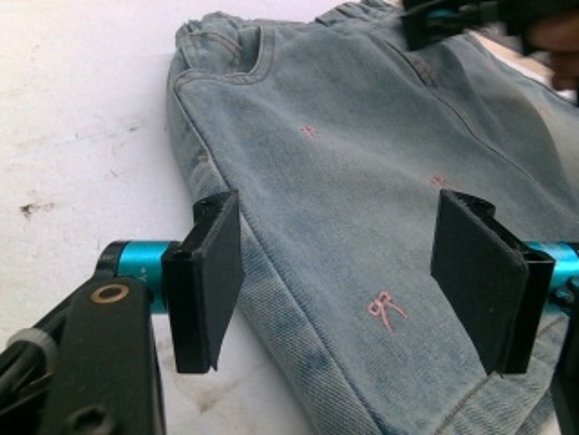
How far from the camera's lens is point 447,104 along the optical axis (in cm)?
27.5

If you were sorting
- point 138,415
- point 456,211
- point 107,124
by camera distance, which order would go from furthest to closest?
point 107,124, point 456,211, point 138,415

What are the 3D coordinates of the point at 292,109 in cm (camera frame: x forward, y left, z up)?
(24.1, -0.2, 6.6)

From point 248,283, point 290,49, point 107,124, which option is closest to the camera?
point 248,283

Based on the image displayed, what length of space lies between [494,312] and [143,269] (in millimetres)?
73

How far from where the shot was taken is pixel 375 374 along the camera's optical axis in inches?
5.79

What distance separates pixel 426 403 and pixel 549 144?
22.2 centimetres

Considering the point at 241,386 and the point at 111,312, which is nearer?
the point at 111,312

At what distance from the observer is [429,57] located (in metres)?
0.287

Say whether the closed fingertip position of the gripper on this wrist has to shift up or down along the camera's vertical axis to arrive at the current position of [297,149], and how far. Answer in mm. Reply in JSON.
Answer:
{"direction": "up", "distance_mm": 45}

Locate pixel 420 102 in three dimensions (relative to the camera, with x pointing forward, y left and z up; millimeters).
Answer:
(268, -91, 79)

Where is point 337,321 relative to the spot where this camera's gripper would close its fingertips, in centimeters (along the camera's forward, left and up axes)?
(4.0, -0.5, -3.3)

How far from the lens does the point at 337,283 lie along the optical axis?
17.3cm

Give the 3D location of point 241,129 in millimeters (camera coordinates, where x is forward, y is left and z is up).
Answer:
(215, 26, 48)

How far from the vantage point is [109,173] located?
0.665 feet

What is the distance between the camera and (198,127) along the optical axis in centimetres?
20.2

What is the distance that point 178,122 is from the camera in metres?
0.212

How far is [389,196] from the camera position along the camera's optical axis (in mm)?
216

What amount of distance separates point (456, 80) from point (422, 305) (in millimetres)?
190

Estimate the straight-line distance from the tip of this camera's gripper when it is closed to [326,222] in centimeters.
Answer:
8.2

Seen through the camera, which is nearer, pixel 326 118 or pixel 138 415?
pixel 138 415

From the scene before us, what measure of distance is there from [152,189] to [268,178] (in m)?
0.058

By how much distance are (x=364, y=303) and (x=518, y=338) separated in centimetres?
9.7

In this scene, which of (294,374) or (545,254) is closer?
(545,254)

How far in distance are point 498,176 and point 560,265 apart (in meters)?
0.194

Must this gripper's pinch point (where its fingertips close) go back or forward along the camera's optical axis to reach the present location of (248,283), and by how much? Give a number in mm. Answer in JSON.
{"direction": "forward", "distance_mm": 43}

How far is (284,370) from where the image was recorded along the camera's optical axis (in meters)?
0.141
